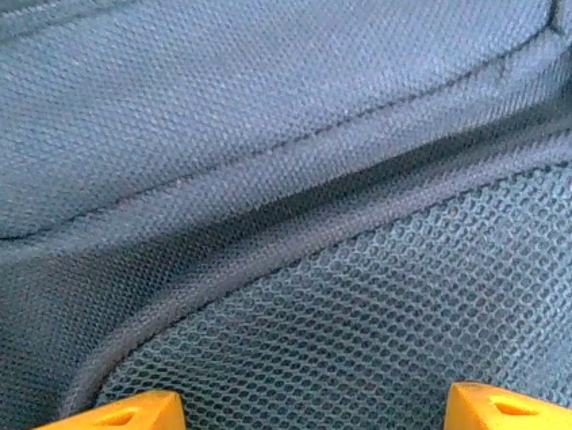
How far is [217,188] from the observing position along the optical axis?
97 millimetres

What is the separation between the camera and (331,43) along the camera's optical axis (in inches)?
3.75

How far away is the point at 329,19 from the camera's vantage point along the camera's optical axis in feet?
0.312

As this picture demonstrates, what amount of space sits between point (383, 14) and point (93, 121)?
0.181ft

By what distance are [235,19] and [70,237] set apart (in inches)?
1.91

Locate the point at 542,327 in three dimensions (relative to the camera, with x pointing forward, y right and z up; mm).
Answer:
(93, 47, -20)

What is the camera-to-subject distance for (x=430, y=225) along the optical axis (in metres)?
0.088

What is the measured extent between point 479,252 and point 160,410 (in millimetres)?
58

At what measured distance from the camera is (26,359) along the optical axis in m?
0.113

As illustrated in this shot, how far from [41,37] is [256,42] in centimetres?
3.6

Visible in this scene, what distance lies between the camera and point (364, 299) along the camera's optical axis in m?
0.090

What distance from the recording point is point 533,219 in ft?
0.292

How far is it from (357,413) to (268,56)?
66 mm

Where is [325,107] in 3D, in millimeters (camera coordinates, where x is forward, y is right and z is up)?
(96, 7, 20)

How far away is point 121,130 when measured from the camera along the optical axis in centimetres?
9.2

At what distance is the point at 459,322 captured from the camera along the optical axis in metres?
0.092

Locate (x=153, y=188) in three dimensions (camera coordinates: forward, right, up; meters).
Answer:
(0.097, -0.024, 0.005)
